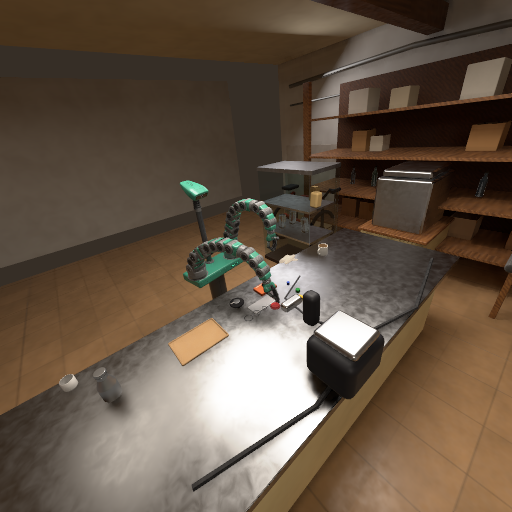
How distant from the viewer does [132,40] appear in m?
2.866

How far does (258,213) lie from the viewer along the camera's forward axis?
1.822 m

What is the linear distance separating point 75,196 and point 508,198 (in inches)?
288.08

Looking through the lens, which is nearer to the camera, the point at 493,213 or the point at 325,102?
the point at 493,213

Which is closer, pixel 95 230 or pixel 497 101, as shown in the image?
pixel 497 101

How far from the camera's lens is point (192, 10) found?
234.2 cm

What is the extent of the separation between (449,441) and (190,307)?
269.2cm

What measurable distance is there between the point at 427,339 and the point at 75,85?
23.485 feet

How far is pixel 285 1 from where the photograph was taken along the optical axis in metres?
2.379

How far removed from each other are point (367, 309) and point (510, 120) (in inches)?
115.17

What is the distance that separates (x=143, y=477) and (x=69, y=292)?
3.790 m

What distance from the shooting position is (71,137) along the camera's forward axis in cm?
491.9

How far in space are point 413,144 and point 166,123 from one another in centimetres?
547.0

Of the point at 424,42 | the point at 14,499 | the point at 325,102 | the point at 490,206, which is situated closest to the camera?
the point at 14,499

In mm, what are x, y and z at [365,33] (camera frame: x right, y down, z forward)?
(1622, -3296, 3510)

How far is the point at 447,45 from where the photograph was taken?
2924 mm

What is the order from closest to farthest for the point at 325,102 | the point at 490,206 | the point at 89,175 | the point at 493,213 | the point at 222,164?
the point at 493,213, the point at 490,206, the point at 325,102, the point at 89,175, the point at 222,164

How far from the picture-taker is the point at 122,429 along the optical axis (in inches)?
42.33

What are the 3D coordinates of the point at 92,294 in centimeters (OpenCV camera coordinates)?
(-249.8, 58.8, 362.0)

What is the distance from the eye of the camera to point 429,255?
208.1 centimetres

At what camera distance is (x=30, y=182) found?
473.9 cm

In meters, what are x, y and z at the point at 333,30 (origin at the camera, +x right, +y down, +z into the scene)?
(1.082, -3.147, 3.307)

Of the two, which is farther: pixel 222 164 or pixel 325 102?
pixel 222 164
